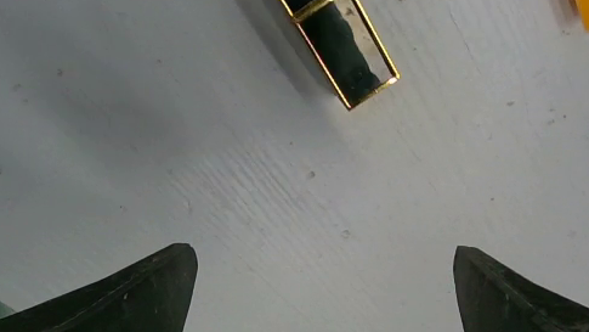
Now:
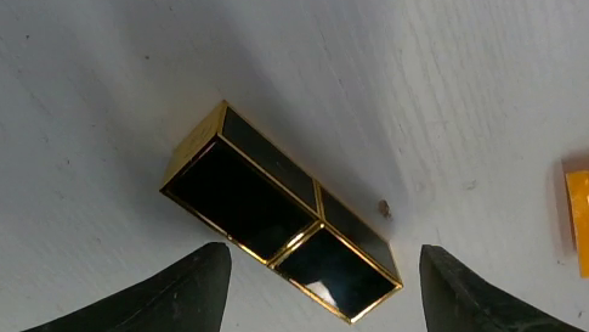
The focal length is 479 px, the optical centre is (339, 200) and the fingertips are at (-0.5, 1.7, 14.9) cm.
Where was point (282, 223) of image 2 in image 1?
out of view
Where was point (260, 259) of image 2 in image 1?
[289, 11]
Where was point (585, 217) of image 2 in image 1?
out of view
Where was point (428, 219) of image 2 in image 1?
out of view
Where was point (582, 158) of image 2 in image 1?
out of view
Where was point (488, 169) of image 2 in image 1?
out of view
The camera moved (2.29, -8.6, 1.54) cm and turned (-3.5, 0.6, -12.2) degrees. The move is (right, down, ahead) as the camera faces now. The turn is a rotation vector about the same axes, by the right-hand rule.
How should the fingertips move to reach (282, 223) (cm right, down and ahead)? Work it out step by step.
Same point in image 1: out of view, so can't triangulate
Depth by eye ≈ 13.0 cm
Right of the camera = (x − centre x) × depth / focal length = (282 − 339) × 13.0 / 479 = -1.5 cm
Down from the camera = (y − centre y) × depth / focal length = (223 − 200) × 13.0 / 479 = 0.6 cm
From the fingertips = (right, down, depth) − fingertips = (-1.5, 0.6, 13.0) − (-0.5, 1.7, 14.9) = (-1.0, -1.1, -1.9) cm
Would the fingertips close on that exact spot? no
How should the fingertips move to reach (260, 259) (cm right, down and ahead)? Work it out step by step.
Same point in image 1: (289, 11)
Lens distortion: small
Corrected for the turn = (289, 11) rotated by (3.5, -0.6, 12.2) degrees = (328, -31)
Parallax in y = -31 − 259 = -290 px
Pixels from centre = -31 − 200 = -231 px
Depth = (focal length × move down − pixels from centre × move ahead) / parallax = (479 × (-8.6) − (-231) × 1.54) / (-290) = (-4119.4 − (-355.74)) / (-290) = -3763.66 / (-290) = 13.0 cm
Right of the camera = (x − centre x) × depth / focal length = (260 − 339) × 13.0 / 479 = -2.1 cm
Down from the camera = (y − centre y) × depth / focal length = (259 − 200) × 13.0 / 479 = 1.6 cm
From the fingertips = (right, down, depth) − fingertips = (-2.1, 1.6, 13.0) − (-0.5, 1.7, 14.9) = (-1.6, -0.1, -1.9) cm
Would the fingertips close on that exact spot? maybe
